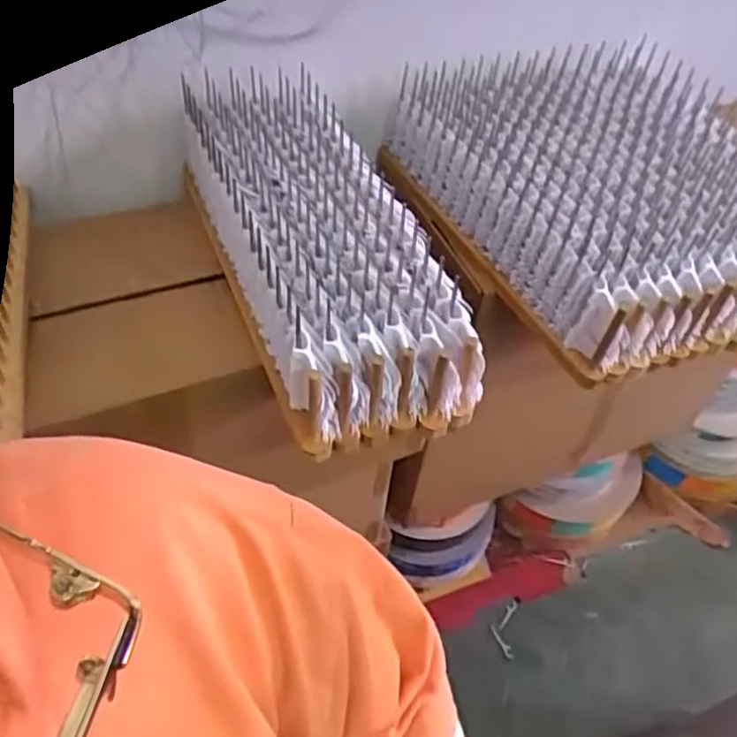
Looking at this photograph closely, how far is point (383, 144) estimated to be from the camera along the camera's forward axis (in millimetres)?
1003

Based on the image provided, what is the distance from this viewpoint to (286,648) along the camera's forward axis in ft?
0.88

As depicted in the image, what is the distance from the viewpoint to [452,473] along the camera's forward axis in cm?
120.4

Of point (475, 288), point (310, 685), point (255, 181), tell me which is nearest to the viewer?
point (310, 685)

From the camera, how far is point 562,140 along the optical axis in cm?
89.2

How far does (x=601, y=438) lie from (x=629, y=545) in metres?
0.34

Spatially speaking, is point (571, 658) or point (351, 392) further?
point (571, 658)

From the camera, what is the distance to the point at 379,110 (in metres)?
1.02

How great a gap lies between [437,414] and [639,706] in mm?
970

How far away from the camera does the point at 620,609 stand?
1.41 meters

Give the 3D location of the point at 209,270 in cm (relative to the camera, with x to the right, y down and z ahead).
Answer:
(-19.3, -11.9, 84.5)

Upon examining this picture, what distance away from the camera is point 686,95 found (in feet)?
3.13

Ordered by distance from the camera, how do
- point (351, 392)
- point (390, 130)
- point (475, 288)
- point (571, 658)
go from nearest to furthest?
point (351, 392)
point (475, 288)
point (390, 130)
point (571, 658)

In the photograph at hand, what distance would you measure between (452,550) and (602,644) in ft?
1.15

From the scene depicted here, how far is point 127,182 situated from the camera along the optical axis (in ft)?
2.86

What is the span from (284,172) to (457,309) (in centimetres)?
25.5

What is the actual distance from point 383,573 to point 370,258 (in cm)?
39.1

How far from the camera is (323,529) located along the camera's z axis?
337 mm

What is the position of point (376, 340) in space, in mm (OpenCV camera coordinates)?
(7, -25, 629)

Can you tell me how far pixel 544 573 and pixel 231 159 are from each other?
1.13 metres

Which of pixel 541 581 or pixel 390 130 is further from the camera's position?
pixel 541 581

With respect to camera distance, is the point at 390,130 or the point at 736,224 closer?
the point at 736,224

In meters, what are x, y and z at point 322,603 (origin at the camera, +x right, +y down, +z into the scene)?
(-0.019, 0.096, 0.286)
